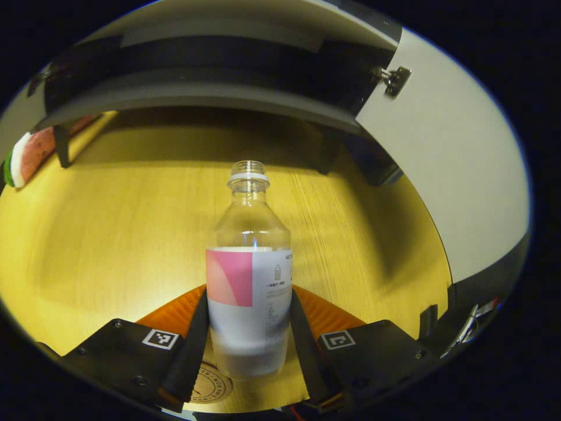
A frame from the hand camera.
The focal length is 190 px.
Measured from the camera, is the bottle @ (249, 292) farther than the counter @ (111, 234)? no
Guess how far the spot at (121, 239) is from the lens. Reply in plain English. It's roughly 135mm from the lens.
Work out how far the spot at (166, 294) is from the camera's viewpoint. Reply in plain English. It's 126mm away.
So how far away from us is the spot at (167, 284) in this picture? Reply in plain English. Depth: 132mm.
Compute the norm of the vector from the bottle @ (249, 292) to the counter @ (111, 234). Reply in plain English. The distance is about 160mm.
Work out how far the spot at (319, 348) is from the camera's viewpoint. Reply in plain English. It's roughly 63mm from the lens.
